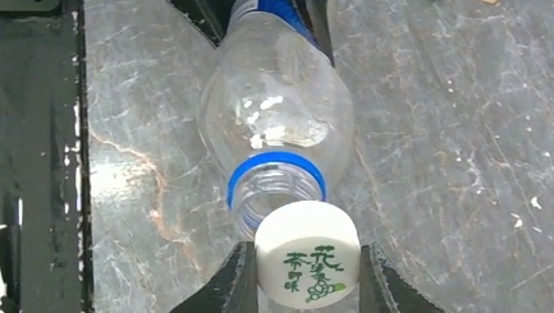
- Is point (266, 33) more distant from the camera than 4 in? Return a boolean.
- True
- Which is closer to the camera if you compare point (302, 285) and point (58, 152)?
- Point (302, 285).
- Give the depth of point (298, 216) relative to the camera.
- 5.6 in.
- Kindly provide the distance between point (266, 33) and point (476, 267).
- 11.5 in.
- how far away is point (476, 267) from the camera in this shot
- 16.6 in.
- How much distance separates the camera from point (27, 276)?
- 14.8 in.
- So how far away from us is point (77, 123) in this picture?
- 16.2 in.
